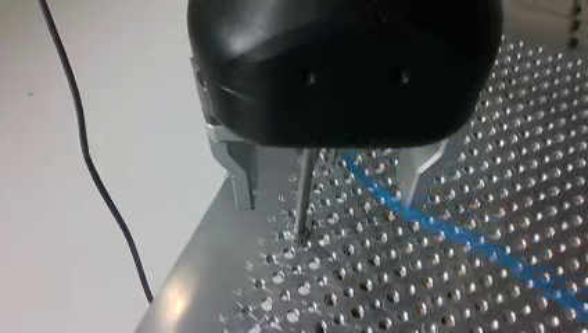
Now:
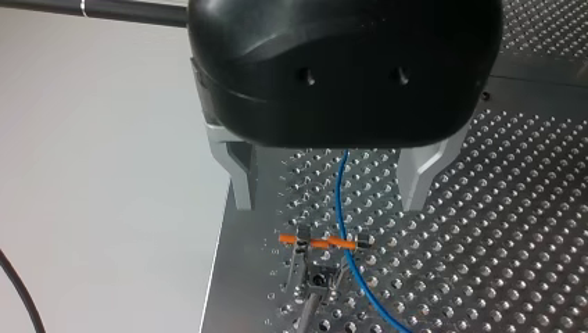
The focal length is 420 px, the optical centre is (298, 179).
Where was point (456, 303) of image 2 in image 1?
[478, 241]
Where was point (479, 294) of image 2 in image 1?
[507, 241]
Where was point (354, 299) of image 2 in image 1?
[371, 204]
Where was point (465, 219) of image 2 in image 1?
[522, 168]
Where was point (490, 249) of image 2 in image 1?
[539, 203]
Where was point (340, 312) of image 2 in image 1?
[352, 212]
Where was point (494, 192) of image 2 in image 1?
[570, 151]
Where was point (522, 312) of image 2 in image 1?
[549, 272]
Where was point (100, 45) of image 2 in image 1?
out of view
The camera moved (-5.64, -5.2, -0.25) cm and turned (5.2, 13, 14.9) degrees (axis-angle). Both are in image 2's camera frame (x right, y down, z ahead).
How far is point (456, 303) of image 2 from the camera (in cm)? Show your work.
Same point in image 1: (478, 241)
Lens distortion: small
With the camera's turn undone = (478, 241) rotated by (-5.2, -13, -14.9) degrees = (390, 240)
Parallax in x = 390 − 456 = -66 px
Pixels from centre = 390 − 298 = 92 px
Depth = (focal length × move right − pixels from centre × move ahead) ÷ parallax = (420 × (-5.64) − 92 × (-0.25)) ÷ (-66) = (-2368.8 − (-23)) ÷ (-66) = -2345.8 ÷ (-66) = 35.5 cm
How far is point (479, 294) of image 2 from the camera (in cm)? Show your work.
Same point in image 1: (507, 241)
Lens distortion: small
With the camera's turn undone = (507, 241) rotated by (-5.2, -13, -14.9) degrees = (414, 233)
Parallax in x = 414 − 479 = -65 px
Pixels from centre = 414 − 298 = 116 px
Depth = (focal length × move right − pixels from centre × move ahead) ÷ parallax = (420 × (-5.64) − 116 × (-0.25)) ÷ (-65) = (-2368.8 − (-29)) ÷ (-65) = -2339.8 ÷ (-65) = 36.0 cm
